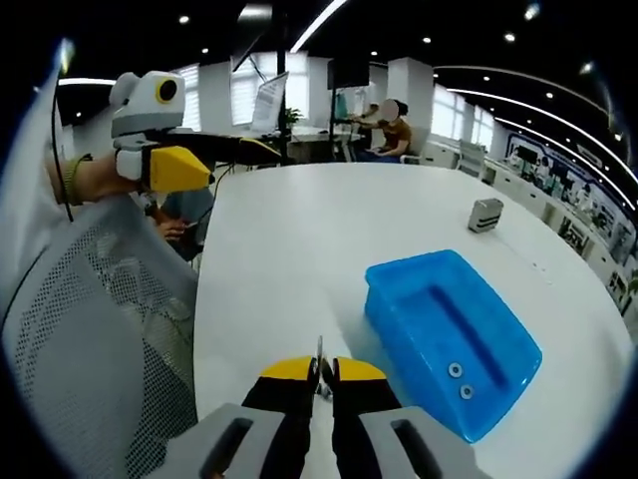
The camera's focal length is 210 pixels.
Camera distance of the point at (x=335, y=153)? 2.22 metres or so.
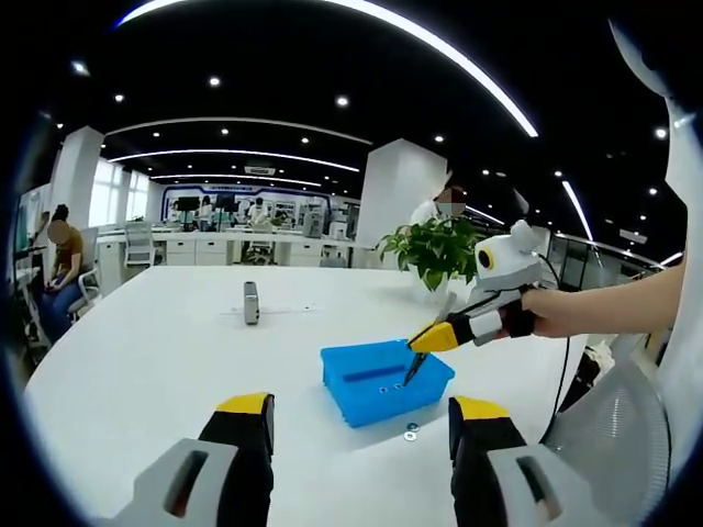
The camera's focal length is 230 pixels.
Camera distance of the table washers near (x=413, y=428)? 0.25 metres or so.
